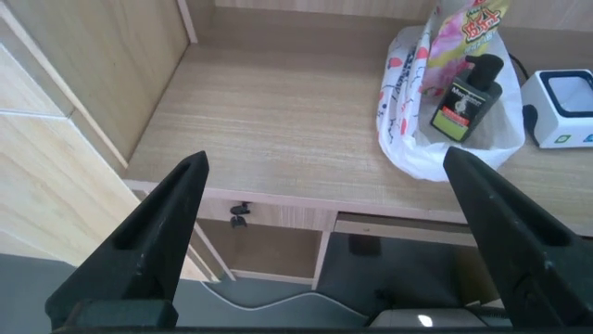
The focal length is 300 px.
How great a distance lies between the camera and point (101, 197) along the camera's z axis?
1.624 ft

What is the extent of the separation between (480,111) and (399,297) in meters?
0.746

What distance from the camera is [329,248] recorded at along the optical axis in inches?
42.00

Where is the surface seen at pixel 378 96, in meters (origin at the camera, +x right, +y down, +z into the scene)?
(0.138, -0.128, 0.520)

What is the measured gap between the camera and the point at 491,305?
87.4cm

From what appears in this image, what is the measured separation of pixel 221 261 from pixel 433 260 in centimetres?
70.4

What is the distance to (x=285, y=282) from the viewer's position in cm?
99.9

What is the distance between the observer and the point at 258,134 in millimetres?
467

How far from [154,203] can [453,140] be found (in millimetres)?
473

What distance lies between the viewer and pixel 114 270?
2.92 inches

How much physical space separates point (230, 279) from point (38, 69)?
2.739 ft

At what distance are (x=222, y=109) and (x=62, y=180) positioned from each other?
26.3 centimetres

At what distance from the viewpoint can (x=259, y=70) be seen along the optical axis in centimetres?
54.8

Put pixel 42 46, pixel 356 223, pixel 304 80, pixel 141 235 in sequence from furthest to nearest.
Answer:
pixel 304 80 > pixel 356 223 > pixel 42 46 > pixel 141 235

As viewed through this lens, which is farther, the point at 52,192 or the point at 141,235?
the point at 52,192

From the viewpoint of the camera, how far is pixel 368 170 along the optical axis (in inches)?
17.18

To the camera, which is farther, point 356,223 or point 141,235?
point 356,223

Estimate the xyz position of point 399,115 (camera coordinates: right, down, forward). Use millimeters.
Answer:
(143, -79, 427)

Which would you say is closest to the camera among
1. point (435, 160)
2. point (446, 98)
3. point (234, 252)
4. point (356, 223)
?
point (435, 160)

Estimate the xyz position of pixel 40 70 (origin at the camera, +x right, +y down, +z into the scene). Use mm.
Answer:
(-248, -99, 295)

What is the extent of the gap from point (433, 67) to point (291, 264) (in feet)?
2.207

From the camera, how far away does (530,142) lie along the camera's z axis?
0.479m

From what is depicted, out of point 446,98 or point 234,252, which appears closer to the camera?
point 446,98
